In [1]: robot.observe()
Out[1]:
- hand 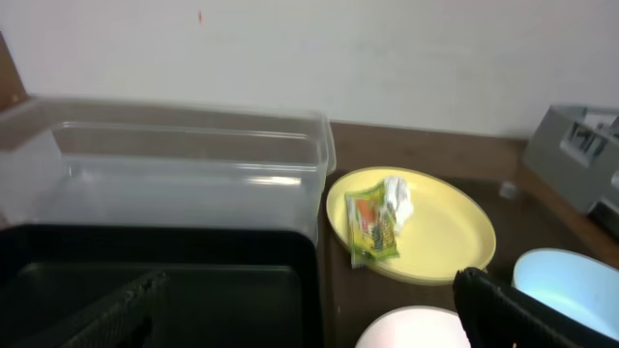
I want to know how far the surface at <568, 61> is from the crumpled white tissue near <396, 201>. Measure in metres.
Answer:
0.461 m
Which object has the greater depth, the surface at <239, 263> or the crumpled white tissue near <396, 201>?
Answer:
The crumpled white tissue near <396, 201>
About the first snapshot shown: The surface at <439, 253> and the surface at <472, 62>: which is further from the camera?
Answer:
The surface at <472, 62>
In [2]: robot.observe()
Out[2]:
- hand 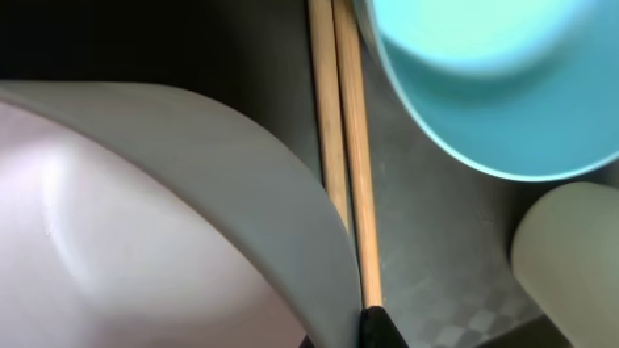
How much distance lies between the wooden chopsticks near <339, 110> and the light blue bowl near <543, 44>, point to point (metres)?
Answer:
0.082 m
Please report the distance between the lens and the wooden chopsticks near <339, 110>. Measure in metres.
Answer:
0.146 m
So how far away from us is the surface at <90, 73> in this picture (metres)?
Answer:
0.130 m
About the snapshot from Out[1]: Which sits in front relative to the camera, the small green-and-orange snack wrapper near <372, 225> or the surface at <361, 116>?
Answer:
The small green-and-orange snack wrapper near <372, 225>
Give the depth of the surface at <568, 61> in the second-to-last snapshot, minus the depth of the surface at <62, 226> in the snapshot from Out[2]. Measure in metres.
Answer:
0.411 m
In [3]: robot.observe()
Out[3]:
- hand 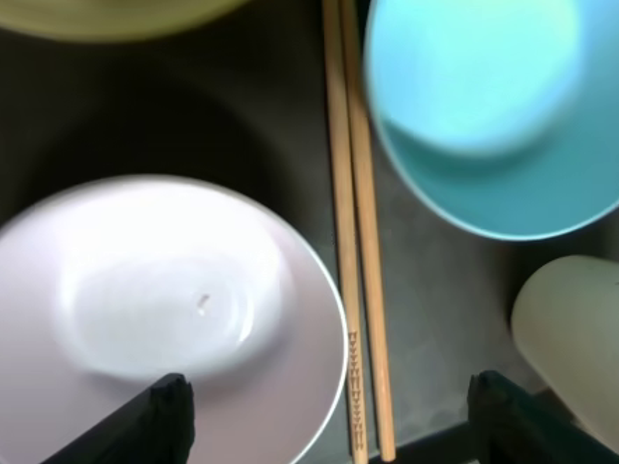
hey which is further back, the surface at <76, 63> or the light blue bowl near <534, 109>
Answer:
The light blue bowl near <534, 109>
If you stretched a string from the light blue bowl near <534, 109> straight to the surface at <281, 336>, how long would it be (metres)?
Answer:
0.146 m
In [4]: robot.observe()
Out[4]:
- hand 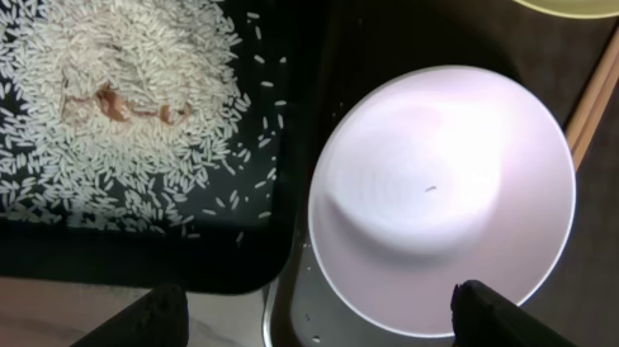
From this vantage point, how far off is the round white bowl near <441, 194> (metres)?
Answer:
0.221 m
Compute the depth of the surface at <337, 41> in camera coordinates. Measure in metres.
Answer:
0.204 m
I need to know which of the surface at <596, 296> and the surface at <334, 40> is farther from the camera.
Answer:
The surface at <596, 296>
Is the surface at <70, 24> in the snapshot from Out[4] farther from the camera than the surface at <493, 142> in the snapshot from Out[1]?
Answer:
No
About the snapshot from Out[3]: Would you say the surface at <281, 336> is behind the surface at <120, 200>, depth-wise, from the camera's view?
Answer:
Yes
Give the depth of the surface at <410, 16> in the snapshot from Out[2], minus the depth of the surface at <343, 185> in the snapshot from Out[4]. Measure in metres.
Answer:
-0.070 m
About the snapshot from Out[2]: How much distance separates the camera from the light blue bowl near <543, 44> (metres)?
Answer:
0.153 m
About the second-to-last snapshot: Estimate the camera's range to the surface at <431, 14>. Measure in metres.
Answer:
0.177 m
